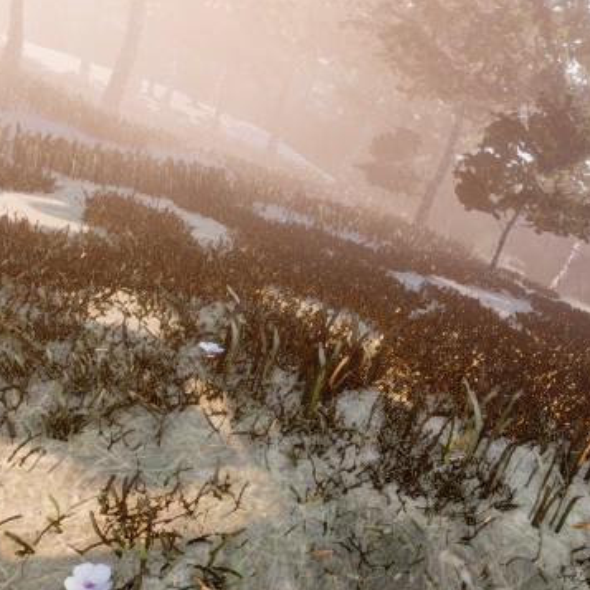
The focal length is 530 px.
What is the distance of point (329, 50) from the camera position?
6265 centimetres

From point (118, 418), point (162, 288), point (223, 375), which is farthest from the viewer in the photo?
point (162, 288)

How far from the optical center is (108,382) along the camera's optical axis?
584cm

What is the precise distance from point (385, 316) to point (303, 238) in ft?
26.1

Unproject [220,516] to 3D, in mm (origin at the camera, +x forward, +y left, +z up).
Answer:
(4459, 593, -1871)

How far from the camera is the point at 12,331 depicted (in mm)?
6671

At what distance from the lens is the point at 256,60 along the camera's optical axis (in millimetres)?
70903

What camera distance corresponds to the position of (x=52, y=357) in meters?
6.42

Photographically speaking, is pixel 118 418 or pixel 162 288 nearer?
pixel 118 418

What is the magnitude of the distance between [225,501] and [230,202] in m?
20.3

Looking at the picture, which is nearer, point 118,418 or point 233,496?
point 233,496

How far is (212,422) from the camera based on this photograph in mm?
5915

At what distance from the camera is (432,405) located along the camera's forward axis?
8.11 meters

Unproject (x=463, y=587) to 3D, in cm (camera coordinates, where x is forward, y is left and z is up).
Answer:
(434, -151, -262)

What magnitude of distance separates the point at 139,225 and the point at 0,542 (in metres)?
10.0

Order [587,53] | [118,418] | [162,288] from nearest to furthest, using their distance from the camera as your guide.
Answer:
[118,418] → [162,288] → [587,53]

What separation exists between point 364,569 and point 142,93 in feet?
285

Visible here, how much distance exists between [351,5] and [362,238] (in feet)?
116

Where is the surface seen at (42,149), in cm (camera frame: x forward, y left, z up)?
(1854, 760, 439)

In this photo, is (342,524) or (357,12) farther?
(357,12)

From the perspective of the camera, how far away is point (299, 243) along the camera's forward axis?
17.9m

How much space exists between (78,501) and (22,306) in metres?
3.74

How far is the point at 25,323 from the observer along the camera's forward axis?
692 centimetres
